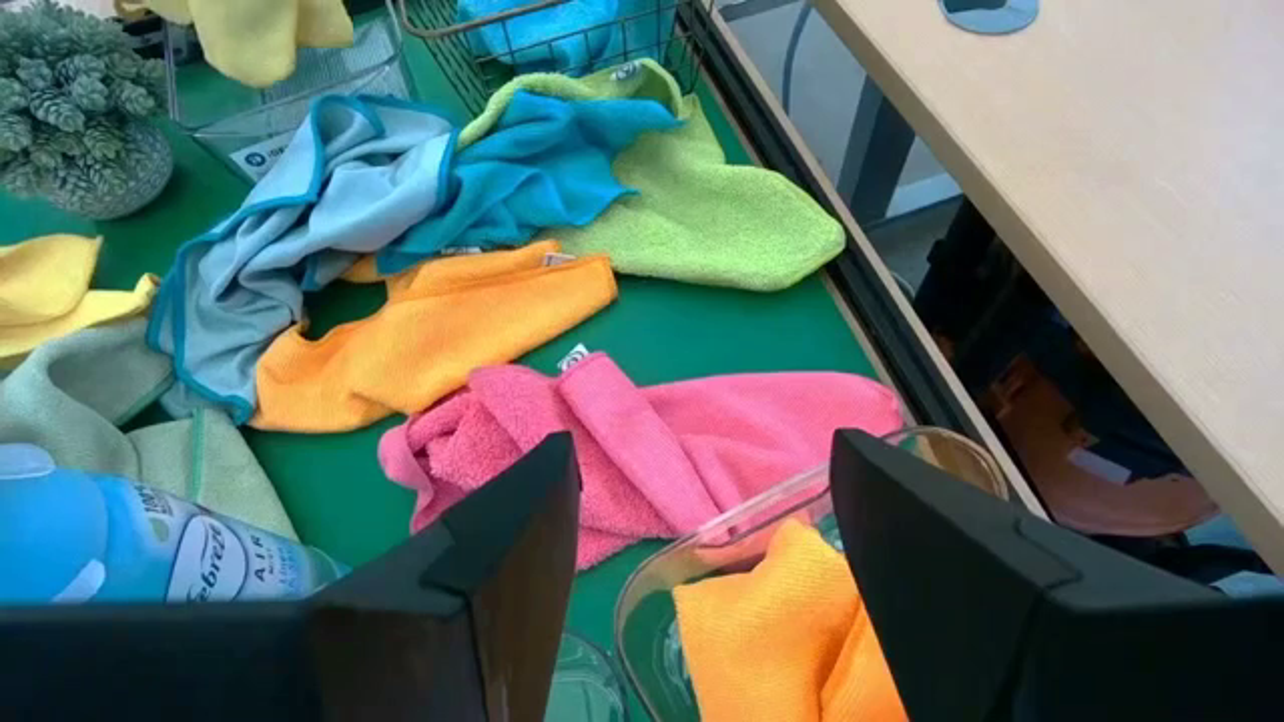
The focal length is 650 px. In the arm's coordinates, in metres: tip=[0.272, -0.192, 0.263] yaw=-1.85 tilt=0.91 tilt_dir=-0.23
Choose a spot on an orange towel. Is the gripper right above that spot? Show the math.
Orange towel: pixel (478, 307)
Spot straight below the gripper: (698, 641)
Error right in the image ≈ -0.128 m
Error up in the image ≈ 0.202 m
Image right, in the arm's axes = (cos(yaw), sin(yaw)) = (cos(-1.85), sin(-1.85)) = (-0.276, -0.961)
Image up, in the arm's axes = (-sin(yaw), cos(yaw)) = (0.961, -0.276)
Move = error right · image right + error up · image up = -0.128 · (-0.276, -0.961) + 0.202 · (0.961, -0.276) = (0.229, 0.067) m
Target = tip + move = (0.272, -0.192) + (0.229, 0.067) = (0.501, -0.125) m
Length of the move = √(0.229² + 0.067²) = 0.239 m
Lined up (within 0.02 m)? 0.239 ≥ 0.02, so no
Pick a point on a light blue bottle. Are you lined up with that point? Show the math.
Light blue bottle: pixel (105, 540)
Spot straight below the gripper: (698, 641)
Error right in the image ≈ -0.188 m
Error up in the image ≈ 0.018 m
Image right, in the arm's axes = (cos(yaw), sin(yaw)) = (cos(-1.85), sin(-1.85)) = (-0.276, -0.961)
Image up, in the arm's axes = (-sin(yaw), cos(yaw)) = (0.961, -0.276)
Move = error right · image right + error up · image up = -0.188 · (-0.276, -0.961) + 0.018 · (0.961, -0.276) = (0.069, 0.176) m
Target = tip + move = (0.272, -0.192) + (0.069, 0.176) = (0.341, -0.016) m
Length of the move = √(0.069² + 0.176²) = 0.189 m
Lined up (within 0.02 m)? 0.189 ≥ 0.02, so no
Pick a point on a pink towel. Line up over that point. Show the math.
Pink towel: pixel (689, 444)
Spot straight below the gripper: (698, 641)
Error right in the image ≈ 0.000 m
Error up in the image ≈ 0.108 m
Image right, in the arm's axes = (cos(yaw), sin(yaw)) = (cos(-1.85), sin(-1.85)) = (-0.276, -0.961)
Image up, in the arm's axes = (-sin(yaw), cos(yaw)) = (0.961, -0.276)
Move = error right · image right + error up · image up = 0.000 · (-0.276, -0.961) + 0.108 · (0.961, -0.276) = (0.104, -0.030) m
Target = tip + move = (0.272, -0.192) + (0.104, -0.030) = (0.376, -0.222) m
Length of the move = √(0.104² + (-0.030)²) = 0.108 m
Lined up before moving (within 0.02 m)? 0.108 ≥ 0.02, so no
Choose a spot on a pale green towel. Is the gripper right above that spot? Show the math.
Pale green towel: pixel (719, 227)
Spot straight below the gripper: (698, 641)
Error right in the image ≈ 0.027 m
Error up in the image ≈ 0.271 m
Image right, in the arm's axes = (cos(yaw), sin(yaw)) = (cos(-1.85), sin(-1.85)) = (-0.276, -0.961)
Image up, in the arm's axes = (-sin(yaw), cos(yaw)) = (0.961, -0.276)
Move = error right · image right + error up · image up = 0.027 · (-0.276, -0.961) + 0.271 · (0.961, -0.276) = (0.253, -0.101) m
Target = tip + move = (0.272, -0.192) + (0.253, -0.101) = (0.525, -0.293) m
Length of the move = √(0.253² + (-0.101)²) = 0.272 m
Lined up (within 0.02 m)? 0.272 ≥ 0.02, so no
